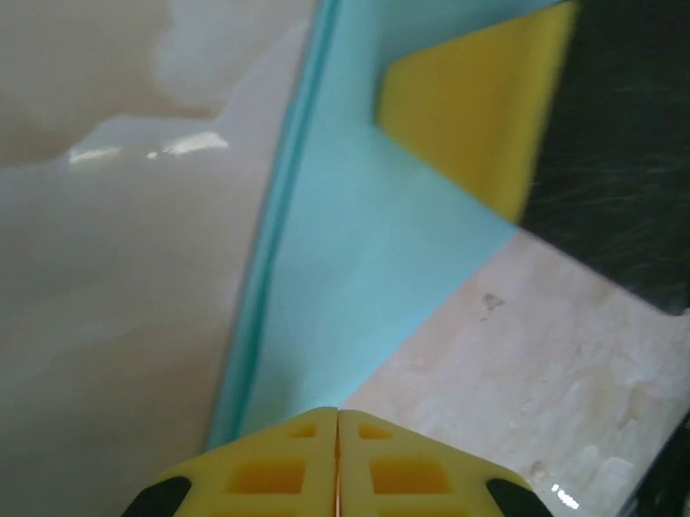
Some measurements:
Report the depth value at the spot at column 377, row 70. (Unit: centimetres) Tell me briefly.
Around 10.1cm.
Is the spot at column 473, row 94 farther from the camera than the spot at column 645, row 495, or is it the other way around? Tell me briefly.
The spot at column 645, row 495, I'd say.
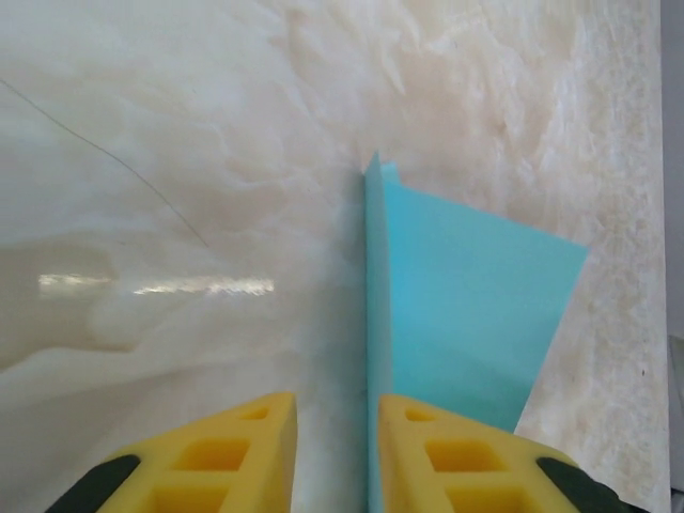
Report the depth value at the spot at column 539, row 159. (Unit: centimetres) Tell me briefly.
Around 25.3cm.
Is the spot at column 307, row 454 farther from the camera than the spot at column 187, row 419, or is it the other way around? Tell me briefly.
The spot at column 307, row 454, I'd say.
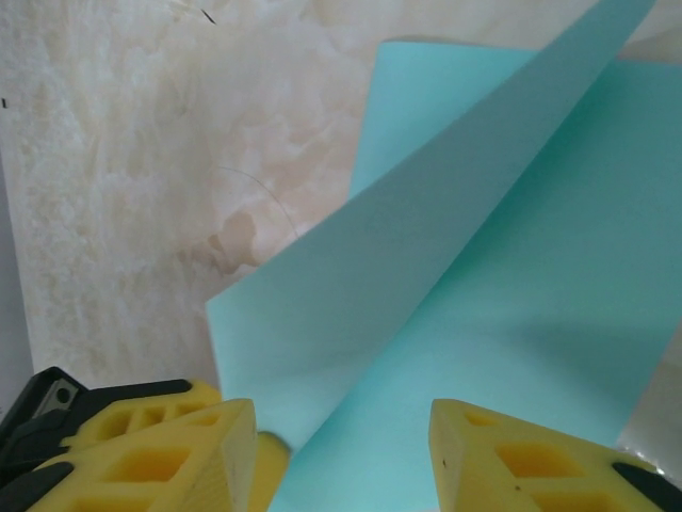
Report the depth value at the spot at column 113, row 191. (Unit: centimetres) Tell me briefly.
Around 28.0cm.
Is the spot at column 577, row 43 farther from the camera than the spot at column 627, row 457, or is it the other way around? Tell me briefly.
The spot at column 577, row 43, I'd say.
